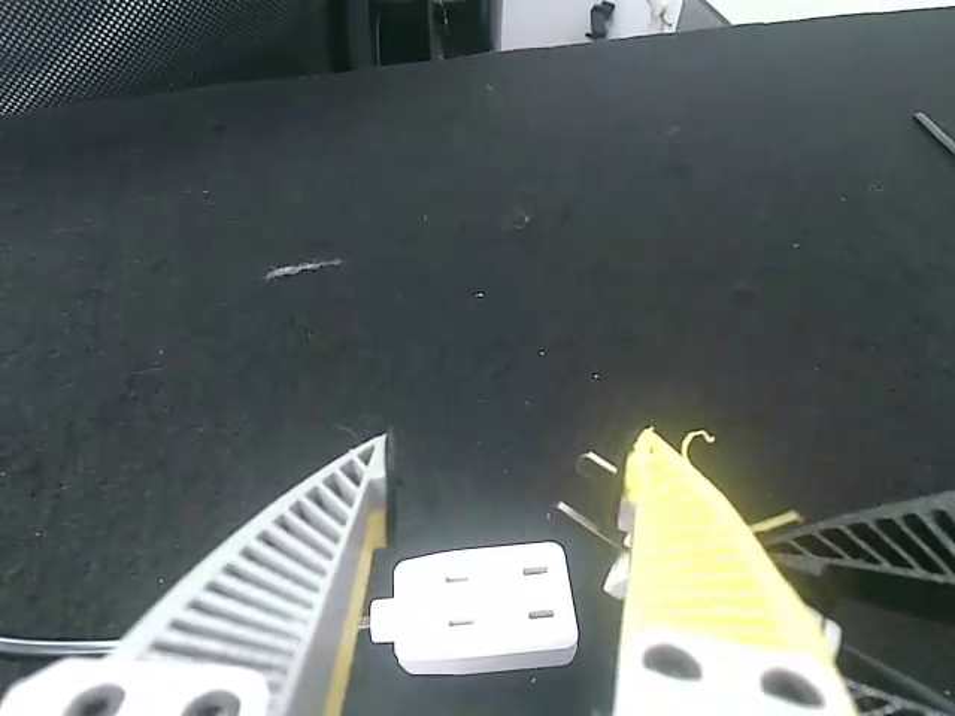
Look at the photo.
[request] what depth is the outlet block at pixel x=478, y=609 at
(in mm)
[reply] Around 184 millimeters
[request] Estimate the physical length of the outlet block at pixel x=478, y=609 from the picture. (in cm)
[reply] Around 5.6 centimeters
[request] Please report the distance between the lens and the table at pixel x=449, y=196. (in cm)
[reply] Around 35.4 centimeters
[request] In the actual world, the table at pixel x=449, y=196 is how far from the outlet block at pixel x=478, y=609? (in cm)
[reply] Around 22.7 centimeters
